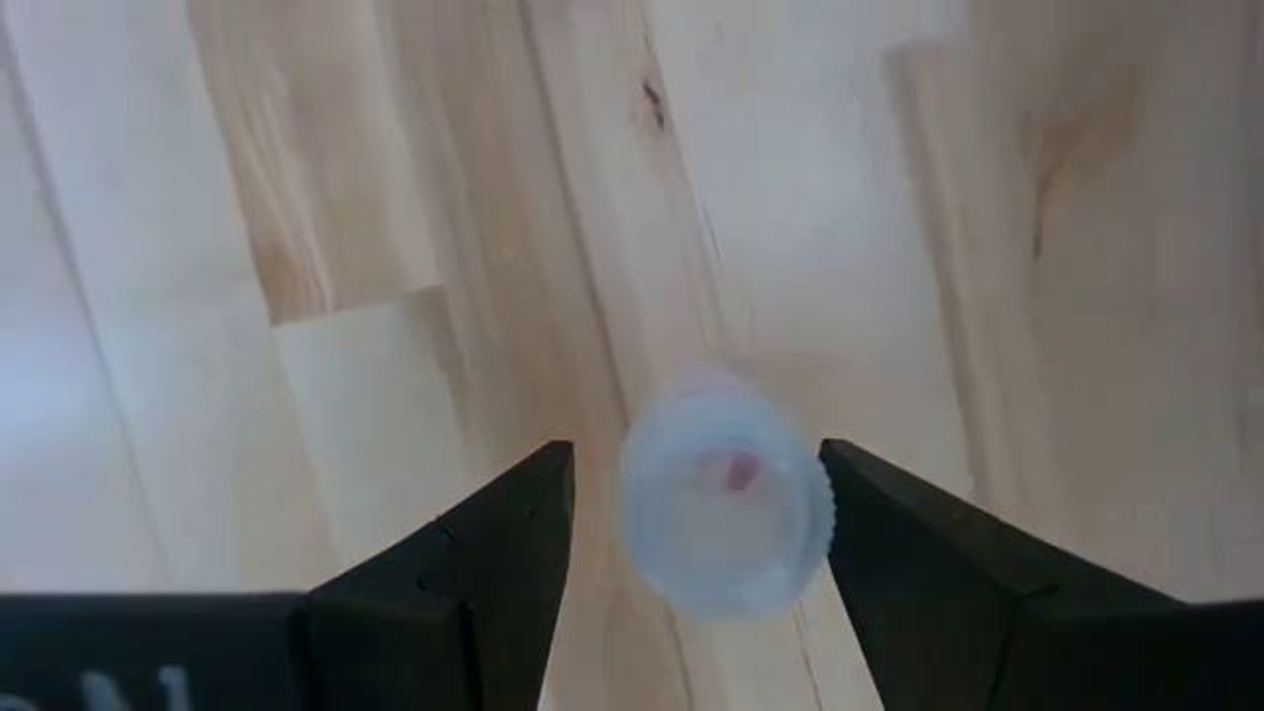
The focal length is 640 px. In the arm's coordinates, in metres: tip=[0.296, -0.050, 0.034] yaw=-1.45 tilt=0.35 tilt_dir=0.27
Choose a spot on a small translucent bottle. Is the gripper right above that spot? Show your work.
Small translucent bottle: pixel (725, 518)
Where the gripper would land: (700, 468)
Error right in the picture ~ 0.003 m
Error up in the picture ~ -0.003 m
Picture right, in the arm's axes = (cos(yaw), sin(yaw)) = (cos(-1.45), sin(-1.45)) = (0.121, -0.993)
Picture up, in the arm's axes = (-sin(yaw), cos(yaw)) = (0.993, 0.121)
Move = error right * picture right + error up * picture up = 0.003 * (0.121, -0.993) + (-0.003) * (0.993, 0.121) = (-0.003, -0.003) m
Target = tip + move = (0.296, -0.050) + (-0.003, -0.003) = (0.293, -0.053) m
Length of the move = sqrt((-0.003)**2 + (-0.003)**2) = 0.004 m
Lined up (within 0.02 m)? 0.004 < 0.02, so yes
